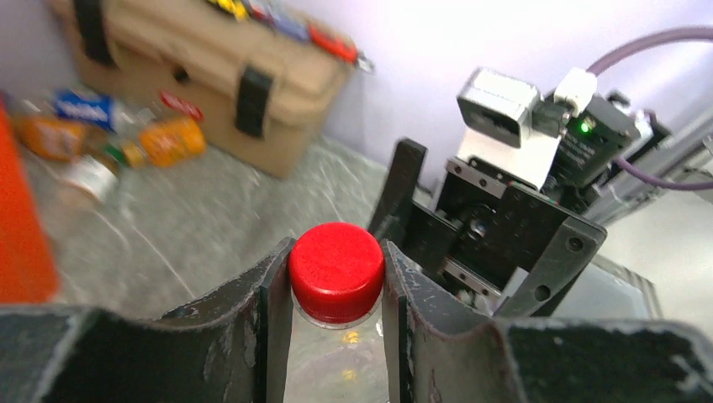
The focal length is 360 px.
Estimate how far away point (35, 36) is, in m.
0.559
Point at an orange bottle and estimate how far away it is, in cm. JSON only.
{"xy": [28, 274], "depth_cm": 36.4}
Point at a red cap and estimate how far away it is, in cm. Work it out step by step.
Position in the image: (335, 255)
Edge pixels: (336, 222), (336, 324)
Size in the image = 324 - 222 = 102 px
Actual size ≈ 3.4 cm
Depth = focal length · actual size / size in the image = 360 · 3.4 / 102 = 12.0 cm
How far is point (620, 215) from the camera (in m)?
0.702
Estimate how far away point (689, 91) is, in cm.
58.9
